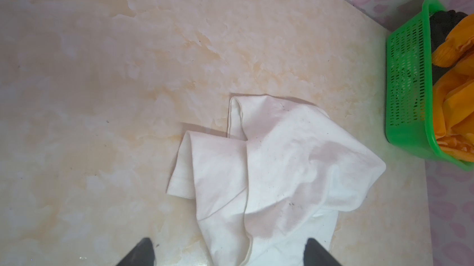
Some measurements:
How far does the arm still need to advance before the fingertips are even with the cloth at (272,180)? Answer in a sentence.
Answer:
Depth-wise, along the approach, the cloth at (272,180) lies in front of the fingers by 15.1 centimetres.
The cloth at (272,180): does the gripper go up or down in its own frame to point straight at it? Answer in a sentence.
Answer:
In the gripper's own frame, the vertical direction toward the cloth at (272,180) is down.
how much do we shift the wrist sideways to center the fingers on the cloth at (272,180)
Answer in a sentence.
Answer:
Measured left/right from the fingertips, the cloth at (272,180) sits 6.5 centimetres to the right.
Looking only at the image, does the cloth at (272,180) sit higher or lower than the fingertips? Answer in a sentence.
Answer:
The cloth at (272,180) is higher in the image.
